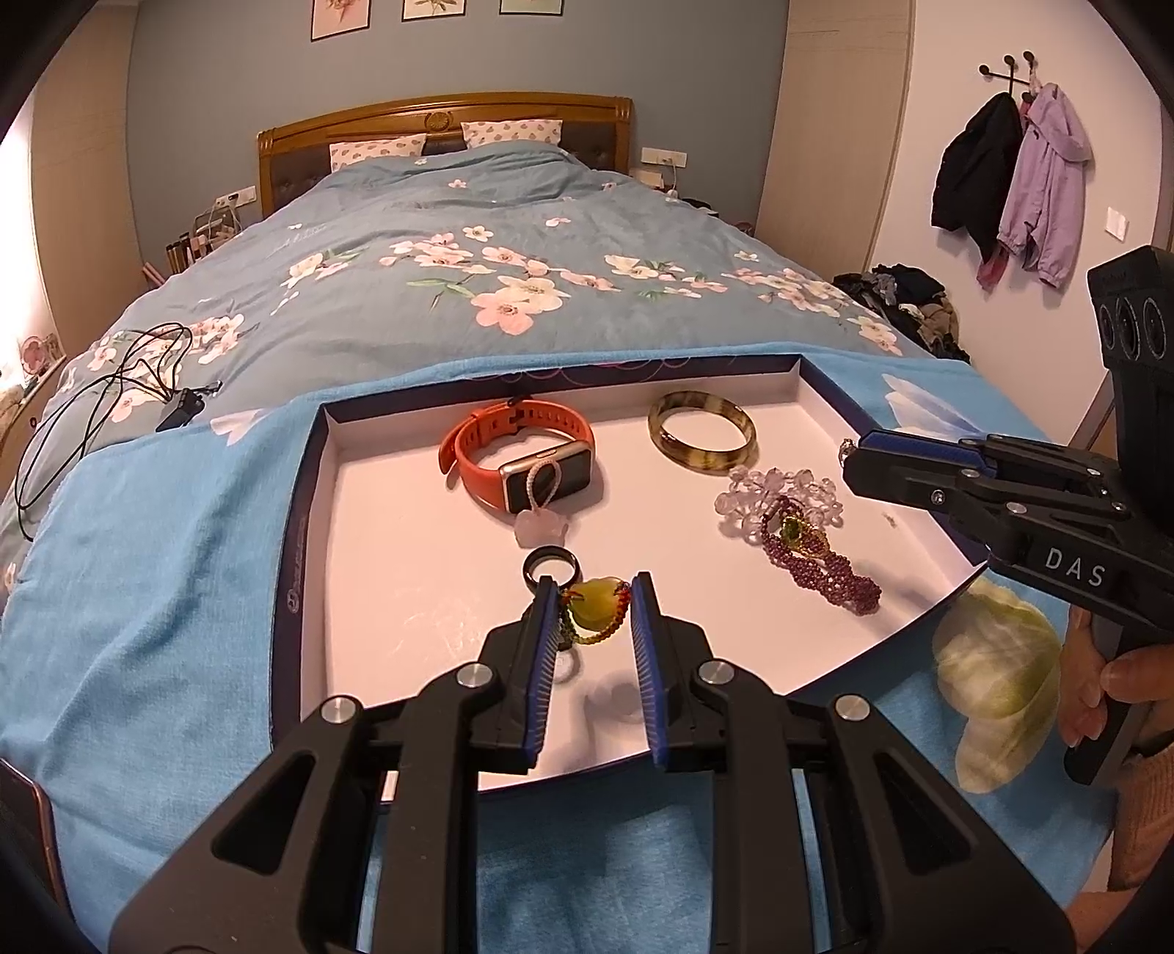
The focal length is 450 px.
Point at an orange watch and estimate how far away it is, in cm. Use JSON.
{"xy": [503, 488], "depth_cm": 18.5}
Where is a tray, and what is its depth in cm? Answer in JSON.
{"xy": [401, 571], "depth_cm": 17.0}
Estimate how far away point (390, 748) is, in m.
0.06
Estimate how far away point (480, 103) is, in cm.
147.2
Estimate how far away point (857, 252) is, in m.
1.62
